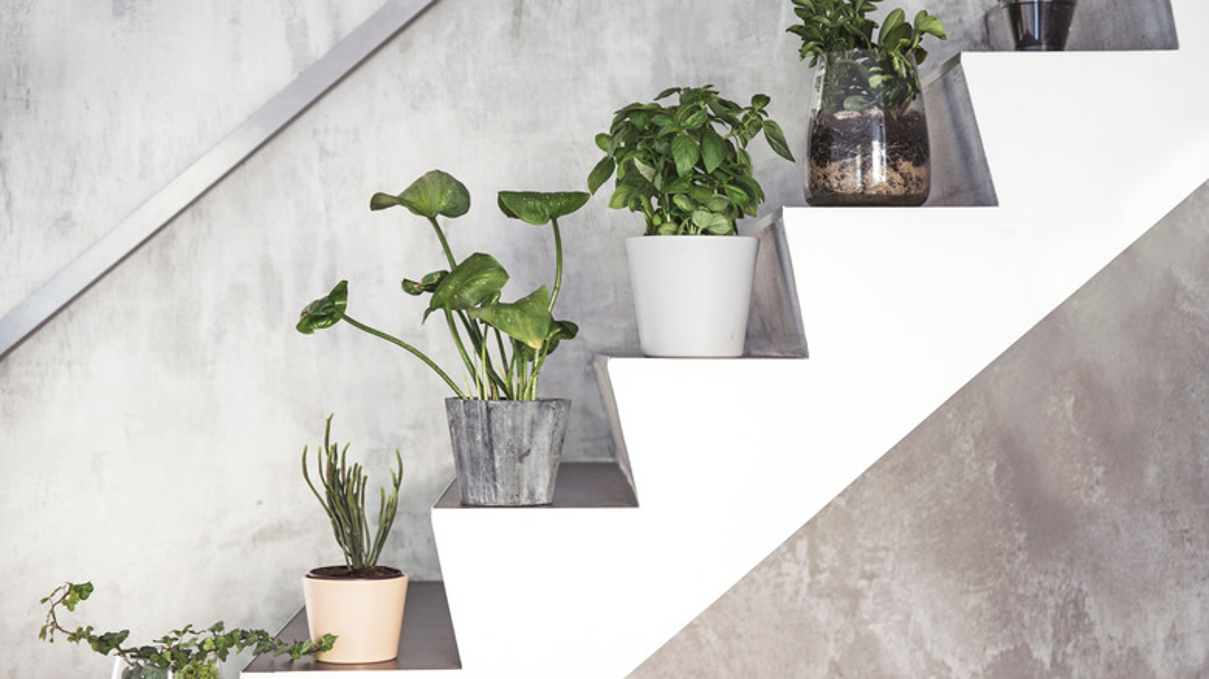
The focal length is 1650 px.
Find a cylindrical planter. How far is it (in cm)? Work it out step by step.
Position in the image: (867, 135)
Edges: (856, 50), (876, 205)
Apparent size = √((876 − 856)² + (205 − 50)²) = 156 px
Actual size ≈ 18.5 cm
Depth = focal length × actual size / apparent size = 1650 × 18.5 / 156 = 195.7 cm
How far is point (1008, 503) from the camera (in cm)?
243.2
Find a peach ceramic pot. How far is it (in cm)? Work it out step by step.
Position in the image: (355, 616)
Edges: (304, 599), (402, 628)
Apparent size = √((402 − 304)² + (628 − 599)²) = 102 px
Actual size ≈ 11.9 cm
Depth = focal length × actual size / apparent size = 1650 × 11.9 / 102 = 192.5 cm
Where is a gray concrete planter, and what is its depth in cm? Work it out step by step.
Position in the image: (507, 450)
Edges: (454, 458), (561, 441)
Apparent size = √((561 − 454)² + (458 − 441)²) = 108 px
Actual size ≈ 12.5 cm
Depth = focal length × actual size / apparent size = 1650 × 12.5 / 108 = 191.0 cm
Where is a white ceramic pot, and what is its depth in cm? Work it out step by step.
Position in the image: (692, 293)
Edges: (685, 236), (699, 357)
Apparent size = √((699 − 685)² + (357 − 236)²) = 122 px
Actual size ≈ 14.2 cm
Depth = focal length × actual size / apparent size = 1650 × 14.2 / 122 = 192.0 cm
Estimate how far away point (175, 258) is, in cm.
229.9
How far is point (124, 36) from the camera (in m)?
2.302
